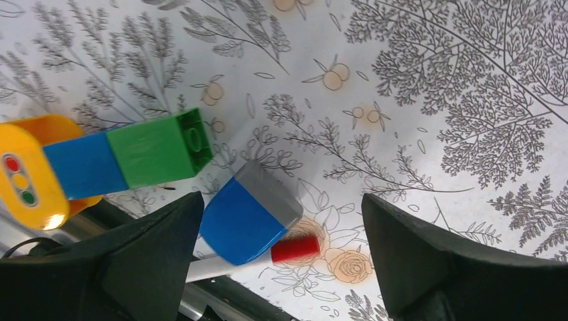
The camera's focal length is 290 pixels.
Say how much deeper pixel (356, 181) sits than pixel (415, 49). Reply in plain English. Pixel (356, 181) is more remote from the camera than pixel (415, 49) by 2.6 cm.
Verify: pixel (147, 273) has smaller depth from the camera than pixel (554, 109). yes
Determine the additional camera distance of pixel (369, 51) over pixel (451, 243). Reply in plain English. With pixel (451, 243) set to zero depth, pixel (369, 51) sits at 6.8 cm.
